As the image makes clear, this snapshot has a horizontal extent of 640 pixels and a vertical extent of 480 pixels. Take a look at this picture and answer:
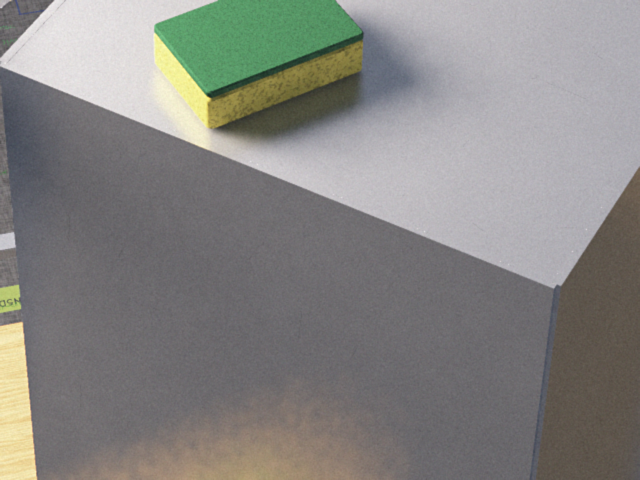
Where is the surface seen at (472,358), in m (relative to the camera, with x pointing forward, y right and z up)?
(1.619, 0.094, -0.073)

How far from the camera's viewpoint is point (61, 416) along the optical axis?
1.893m

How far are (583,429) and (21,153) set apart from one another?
1.361 ft

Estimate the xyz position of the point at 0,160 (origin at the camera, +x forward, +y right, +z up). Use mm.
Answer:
(3920, -477, 119)

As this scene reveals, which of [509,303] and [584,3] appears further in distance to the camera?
[584,3]

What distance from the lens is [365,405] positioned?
170.5cm

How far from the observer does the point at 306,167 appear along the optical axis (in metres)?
1.605

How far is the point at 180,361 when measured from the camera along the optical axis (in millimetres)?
1775

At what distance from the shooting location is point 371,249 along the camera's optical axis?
159.9 cm

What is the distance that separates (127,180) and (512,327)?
27.2 cm

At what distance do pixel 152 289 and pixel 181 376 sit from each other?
79 millimetres

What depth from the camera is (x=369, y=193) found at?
1.591 meters

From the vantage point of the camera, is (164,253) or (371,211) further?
(164,253)

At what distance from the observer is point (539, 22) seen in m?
1.701

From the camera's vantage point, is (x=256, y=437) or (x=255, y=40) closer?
(x=255, y=40)

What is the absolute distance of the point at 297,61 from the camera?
1.624 m

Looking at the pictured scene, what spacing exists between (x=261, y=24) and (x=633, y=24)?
247 millimetres

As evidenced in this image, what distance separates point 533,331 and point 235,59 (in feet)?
0.820

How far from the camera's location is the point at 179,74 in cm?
163.2

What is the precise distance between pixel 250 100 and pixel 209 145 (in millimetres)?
39

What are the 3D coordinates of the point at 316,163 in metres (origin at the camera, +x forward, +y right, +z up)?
(1.607, -0.002, 0.047)
